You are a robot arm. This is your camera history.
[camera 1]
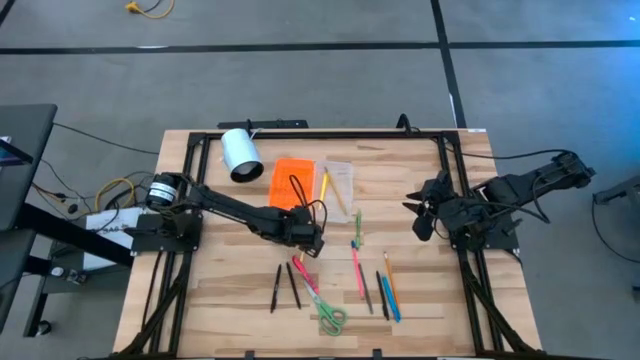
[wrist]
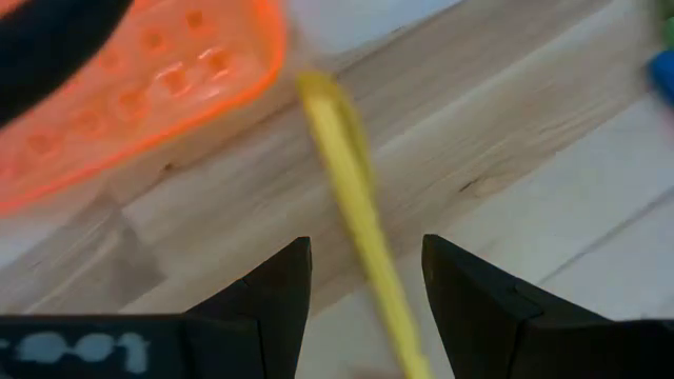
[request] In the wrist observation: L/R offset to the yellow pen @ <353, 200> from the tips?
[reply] 0.005 m left.
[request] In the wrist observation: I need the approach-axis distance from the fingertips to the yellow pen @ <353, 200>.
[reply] 0.027 m.
